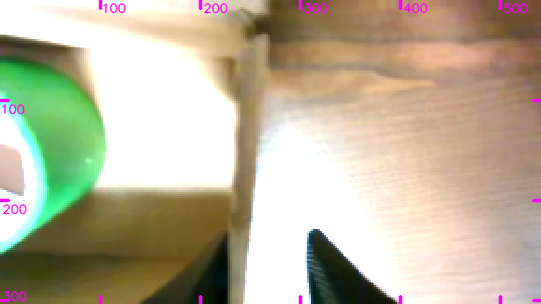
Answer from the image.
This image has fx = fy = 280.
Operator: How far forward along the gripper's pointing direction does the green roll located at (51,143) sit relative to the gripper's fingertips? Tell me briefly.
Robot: Looks like 3.8cm.
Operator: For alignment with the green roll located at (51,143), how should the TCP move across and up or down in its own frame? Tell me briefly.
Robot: Adjust 9.6cm left and 2.4cm up.
